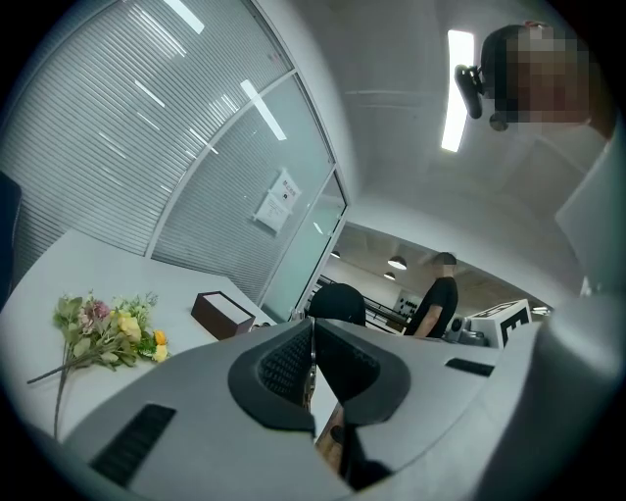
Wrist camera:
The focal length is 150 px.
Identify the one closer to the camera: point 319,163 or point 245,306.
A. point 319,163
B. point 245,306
B.
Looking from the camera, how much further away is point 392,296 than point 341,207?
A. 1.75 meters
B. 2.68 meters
B.
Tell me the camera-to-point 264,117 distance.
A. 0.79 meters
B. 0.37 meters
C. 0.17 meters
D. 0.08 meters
A.
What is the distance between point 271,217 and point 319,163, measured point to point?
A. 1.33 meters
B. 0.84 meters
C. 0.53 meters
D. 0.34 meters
B.
